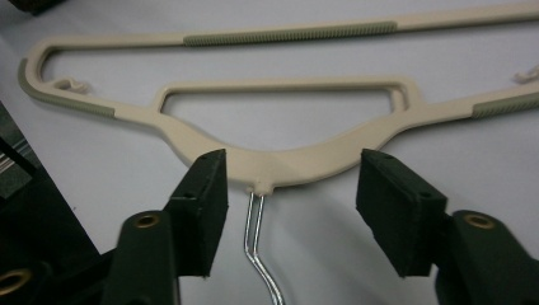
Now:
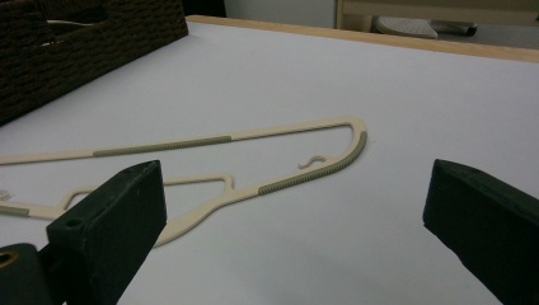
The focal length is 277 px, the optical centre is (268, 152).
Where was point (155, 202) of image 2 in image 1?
on the gripper
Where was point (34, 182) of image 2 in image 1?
[114, 73]
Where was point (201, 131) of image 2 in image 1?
[338, 15]
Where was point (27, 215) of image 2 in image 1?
[113, 116]
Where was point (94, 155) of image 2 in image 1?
[186, 43]
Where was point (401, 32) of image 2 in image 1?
out of view
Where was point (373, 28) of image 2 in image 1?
out of view
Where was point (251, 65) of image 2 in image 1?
out of view
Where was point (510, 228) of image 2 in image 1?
on the gripper
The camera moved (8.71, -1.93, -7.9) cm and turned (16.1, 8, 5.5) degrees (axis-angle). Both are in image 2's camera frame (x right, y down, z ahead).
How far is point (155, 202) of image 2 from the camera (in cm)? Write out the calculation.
In image 1: it moves with the camera, so can't triangulate
Depth ≈ 8.6 cm
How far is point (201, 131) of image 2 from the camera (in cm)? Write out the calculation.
In image 1: (338, 15)
Lens distortion: small
Without the rotation = (338, 15) rotated by (-16.1, -8, -5.5) degrees = (285, 100)
Shift in x = 285 − 201 = 84 px
Pixels from centre = 285 − 268 = 17 px
Depth = (focal length × move right − pixels from centre × move ahead) ÷ shift = (277 × 8.71 − 17 × (-7.9)) ÷ 84 = (2412.67 − (-134.3)) ÷ 84 = 2546.97 ÷ 84 = 30.3 cm
